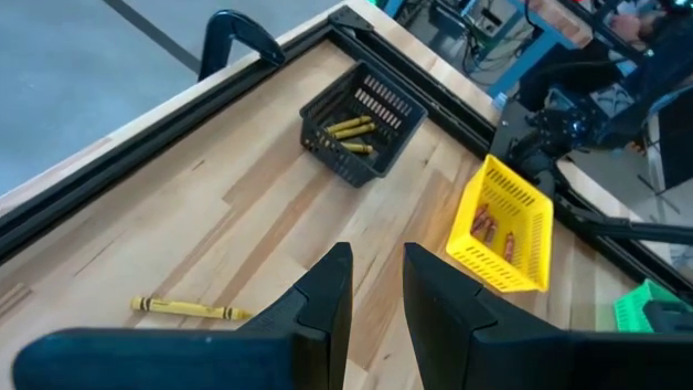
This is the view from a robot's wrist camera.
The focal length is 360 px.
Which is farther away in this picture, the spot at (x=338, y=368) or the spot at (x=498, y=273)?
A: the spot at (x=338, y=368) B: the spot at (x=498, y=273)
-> B: the spot at (x=498, y=273)
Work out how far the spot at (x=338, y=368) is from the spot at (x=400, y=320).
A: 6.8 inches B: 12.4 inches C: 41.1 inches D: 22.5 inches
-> B: 12.4 inches
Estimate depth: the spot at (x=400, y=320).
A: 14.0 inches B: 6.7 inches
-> A: 14.0 inches
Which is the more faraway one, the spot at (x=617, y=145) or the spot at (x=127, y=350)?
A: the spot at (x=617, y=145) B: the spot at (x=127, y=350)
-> A: the spot at (x=617, y=145)
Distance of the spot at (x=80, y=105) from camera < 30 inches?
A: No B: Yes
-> A: No
